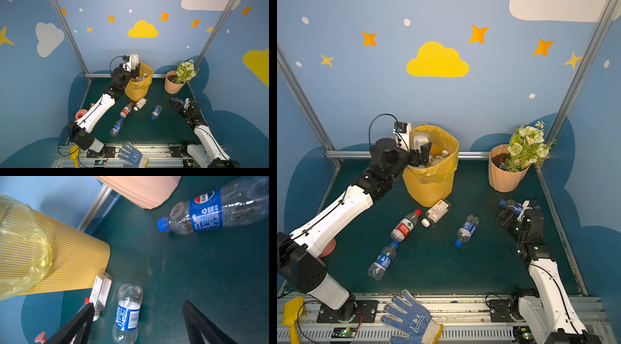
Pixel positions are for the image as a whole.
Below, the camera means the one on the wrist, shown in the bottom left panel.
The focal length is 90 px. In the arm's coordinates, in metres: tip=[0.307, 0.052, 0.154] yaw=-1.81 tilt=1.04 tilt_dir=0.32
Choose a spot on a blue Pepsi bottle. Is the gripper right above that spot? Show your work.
Blue Pepsi bottle: at (210, 212)
Going straight down, the gripper lands at: (180, 297)
Gap right in the image ≈ 0.081 m
Gap up in the image ≈ 0.118 m
Image right, in the arm's axes = (cos(yaw), sin(yaw)) = (cos(-1.81), sin(-1.81)) = (-0.237, -0.972)
Image up, in the arm's axes = (-sin(yaw), cos(yaw)) = (0.972, -0.237)
Move = gap right · image right + gap up · image up = 0.081 · (-0.237, -0.972) + 0.118 · (0.972, -0.237) = (0.095, -0.107) m
New position = tip + move = (0.307, 0.052) + (0.095, -0.107) = (0.402, -0.055) m
Length of the move = √(0.095² + (-0.107)²) = 0.143 m
Lined up (within 0.02 m)? 0.143 ≥ 0.02, so no
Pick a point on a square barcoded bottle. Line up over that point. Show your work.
Square barcoded bottle: at (100, 292)
Going straight down, the gripper lands at: (180, 297)
Gap right in the image ≈ -0.254 m
Gap up in the image ≈ 0.008 m
Image right, in the arm's axes = (cos(yaw), sin(yaw)) = (cos(-1.81), sin(-1.81)) = (-0.237, -0.972)
Image up, in the arm's axes = (-sin(yaw), cos(yaw)) = (0.972, -0.237)
Move = gap right · image right + gap up · image up = -0.254 · (-0.237, -0.972) + 0.008 · (0.972, -0.237) = (0.068, 0.245) m
New position = tip + move = (0.307, 0.052) + (0.068, 0.245) = (0.375, 0.297) m
Length of the move = √(0.068² + 0.245²) = 0.254 m
Lined up already (within 0.02 m)? 0.254 ≥ 0.02, so no
